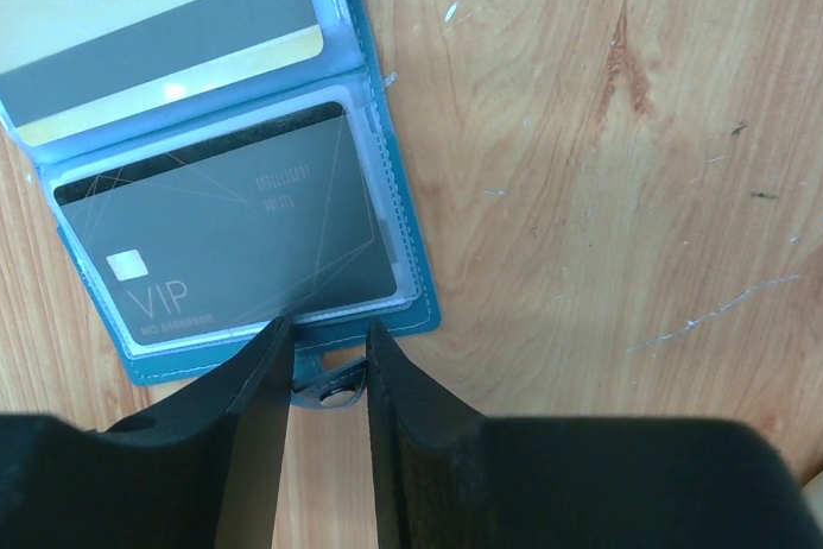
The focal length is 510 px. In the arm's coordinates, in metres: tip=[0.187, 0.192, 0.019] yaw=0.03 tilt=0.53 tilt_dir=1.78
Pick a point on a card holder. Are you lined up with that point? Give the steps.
Card holder: at (227, 193)
Where the gripper would land: (326, 327)
Offset right in the image ≈ -0.026 m
Offset up in the image ≈ 0.040 m
Image right, in the arm's axes = (cos(yaw), sin(yaw)) = (cos(0.03), sin(0.03)) = (1.000, 0.030)
Image up, in the arm's axes = (-sin(yaw), cos(yaw)) = (-0.030, 1.000)
Move = offset right × image right + offset up × image up = -0.026 × (1.000, 0.030) + 0.040 × (-0.030, 1.000) = (-0.027, 0.039) m
New position = tip + move = (0.187, 0.192) + (-0.027, 0.039) = (0.160, 0.231) m
Length of the move = √((-0.027)² + 0.039²) = 0.047 m
Lined up (within 0.02 m)? 0.047 ≥ 0.02, so no
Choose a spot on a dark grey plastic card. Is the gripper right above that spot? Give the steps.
Dark grey plastic card: at (227, 227)
Where the gripper would land: (326, 327)
Offset right in the image ≈ -0.026 m
Offset up in the image ≈ 0.031 m
Image right, in the arm's axes = (cos(yaw), sin(yaw)) = (cos(0.03), sin(0.03)) = (1.000, 0.030)
Image up, in the arm's axes = (-sin(yaw), cos(yaw)) = (-0.030, 1.000)
Move = offset right × image right + offset up × image up = -0.026 × (1.000, 0.030) + 0.031 × (-0.030, 1.000) = (-0.027, 0.030) m
New position = tip + move = (0.187, 0.192) + (-0.027, 0.030) = (0.160, 0.222) m
Length of the move = √((-0.027)² + 0.030²) = 0.040 m
Lined up (within 0.02 m)? 0.040 ≥ 0.02, so no
